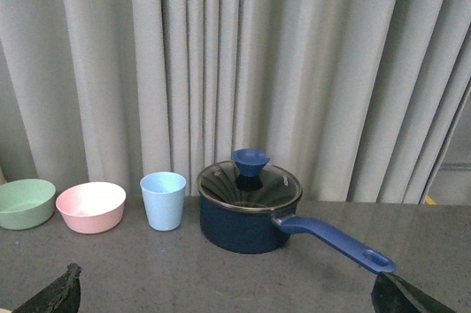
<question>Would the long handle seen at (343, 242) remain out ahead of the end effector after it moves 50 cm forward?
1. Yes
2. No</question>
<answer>2. No</answer>
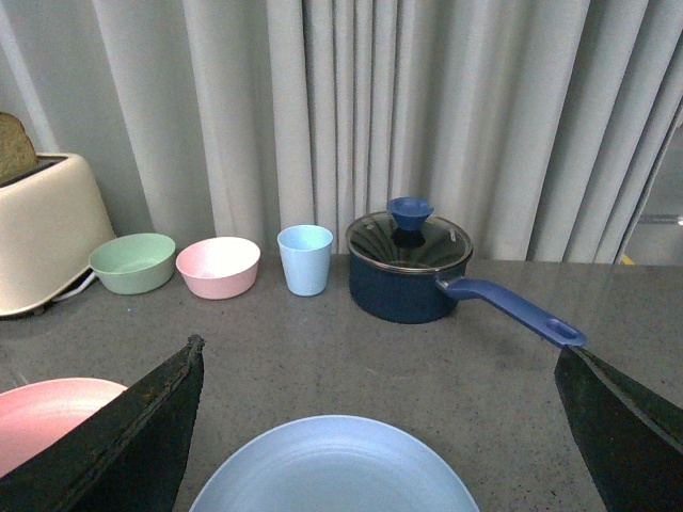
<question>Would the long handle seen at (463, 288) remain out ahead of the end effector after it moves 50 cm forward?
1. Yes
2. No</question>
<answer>2. No</answer>
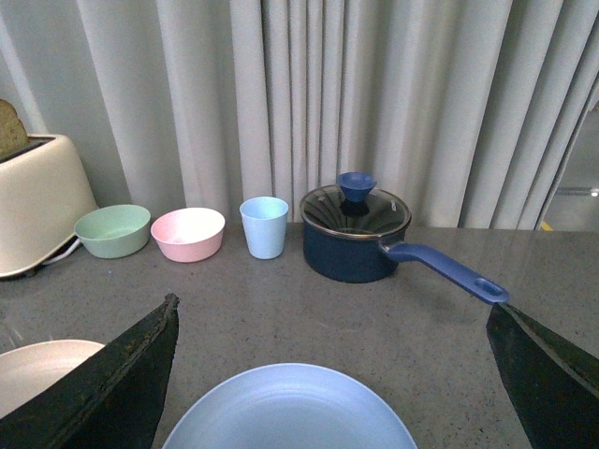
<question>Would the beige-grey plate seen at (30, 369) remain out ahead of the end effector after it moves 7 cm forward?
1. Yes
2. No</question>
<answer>1. Yes</answer>
